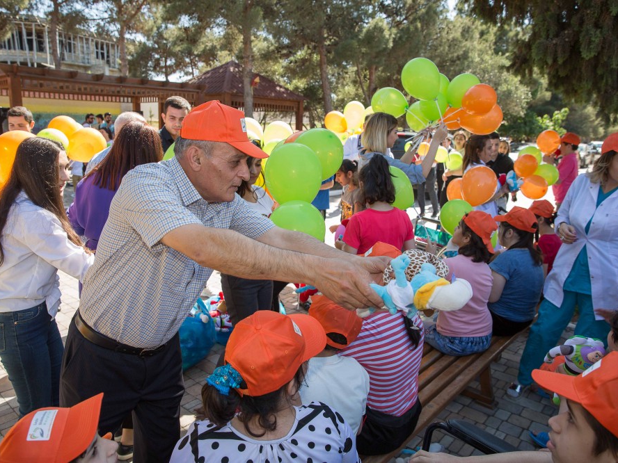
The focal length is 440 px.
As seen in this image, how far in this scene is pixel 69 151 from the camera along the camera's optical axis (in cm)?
434

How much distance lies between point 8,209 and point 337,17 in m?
18.0

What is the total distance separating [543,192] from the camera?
20.4ft

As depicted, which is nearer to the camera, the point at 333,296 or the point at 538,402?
the point at 333,296

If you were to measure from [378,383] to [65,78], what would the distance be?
1214cm

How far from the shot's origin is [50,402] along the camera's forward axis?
96.3 inches

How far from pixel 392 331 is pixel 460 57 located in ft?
81.9

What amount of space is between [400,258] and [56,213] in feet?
6.28

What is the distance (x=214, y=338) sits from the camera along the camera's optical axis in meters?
3.86

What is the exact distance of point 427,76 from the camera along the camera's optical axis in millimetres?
4633

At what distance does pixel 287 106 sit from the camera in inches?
782

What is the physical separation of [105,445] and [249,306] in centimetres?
186

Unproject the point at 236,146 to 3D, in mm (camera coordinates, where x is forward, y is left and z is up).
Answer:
(1744, 289, 338)

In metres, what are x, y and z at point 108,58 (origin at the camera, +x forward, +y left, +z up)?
(47.23, 21.78, 18.75)

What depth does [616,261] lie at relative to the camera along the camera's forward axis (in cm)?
331

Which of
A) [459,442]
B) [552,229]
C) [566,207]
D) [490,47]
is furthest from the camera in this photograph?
[490,47]

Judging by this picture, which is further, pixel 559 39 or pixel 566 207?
pixel 559 39

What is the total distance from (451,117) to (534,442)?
328 centimetres

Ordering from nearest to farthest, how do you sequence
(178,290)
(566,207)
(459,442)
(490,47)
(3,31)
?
(178,290) < (459,442) < (566,207) < (3,31) < (490,47)

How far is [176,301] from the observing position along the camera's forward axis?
71.5 inches

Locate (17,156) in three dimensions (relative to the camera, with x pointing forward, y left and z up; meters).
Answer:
(2.37, 1.60, 0.41)

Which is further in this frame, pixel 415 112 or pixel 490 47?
pixel 490 47

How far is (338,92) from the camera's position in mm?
26378
